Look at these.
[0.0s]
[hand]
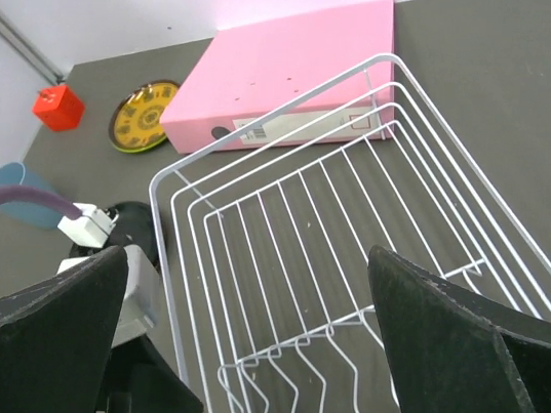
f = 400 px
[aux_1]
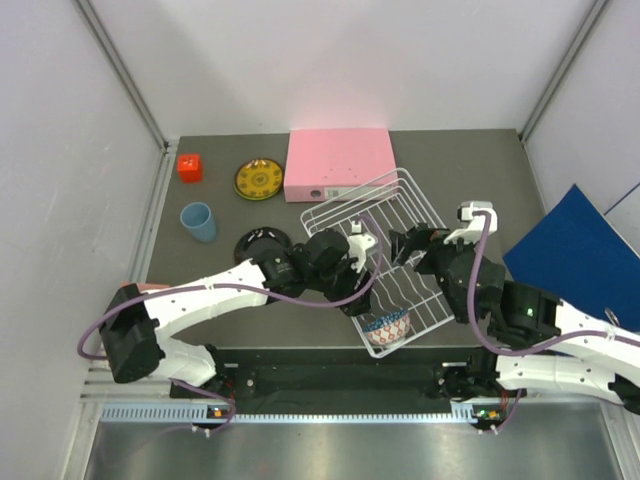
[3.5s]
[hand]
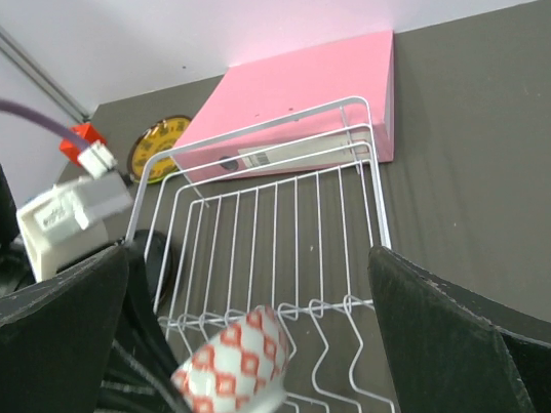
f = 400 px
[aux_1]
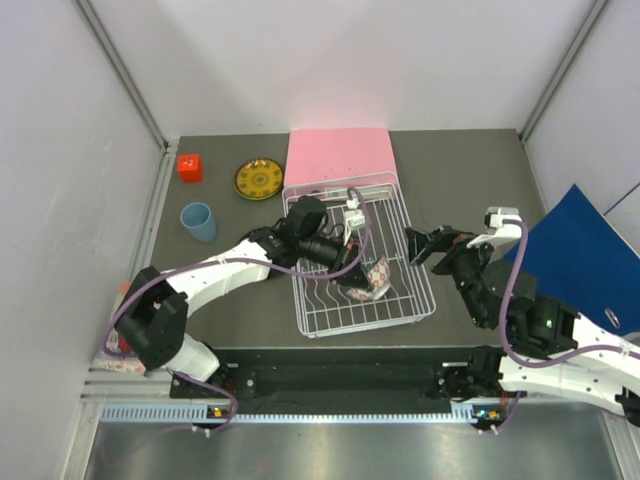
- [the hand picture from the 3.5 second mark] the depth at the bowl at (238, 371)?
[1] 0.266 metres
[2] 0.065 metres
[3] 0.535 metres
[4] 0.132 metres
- [1]
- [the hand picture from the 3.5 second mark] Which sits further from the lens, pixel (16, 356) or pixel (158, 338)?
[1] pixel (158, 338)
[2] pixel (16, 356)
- [1]
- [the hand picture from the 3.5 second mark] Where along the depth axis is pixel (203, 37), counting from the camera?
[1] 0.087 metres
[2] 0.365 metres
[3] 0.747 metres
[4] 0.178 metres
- [3]
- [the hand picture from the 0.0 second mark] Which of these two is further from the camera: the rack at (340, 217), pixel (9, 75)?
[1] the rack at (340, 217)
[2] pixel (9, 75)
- [2]
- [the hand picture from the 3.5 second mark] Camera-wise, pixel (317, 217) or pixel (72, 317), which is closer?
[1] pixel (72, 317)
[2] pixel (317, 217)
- [1]
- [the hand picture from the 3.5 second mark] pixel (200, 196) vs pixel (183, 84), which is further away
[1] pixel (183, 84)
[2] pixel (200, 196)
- [1]
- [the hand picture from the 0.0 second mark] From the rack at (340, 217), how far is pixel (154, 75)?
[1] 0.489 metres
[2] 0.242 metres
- [1]
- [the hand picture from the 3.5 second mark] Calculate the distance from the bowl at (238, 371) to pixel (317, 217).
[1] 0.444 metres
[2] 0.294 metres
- [2]
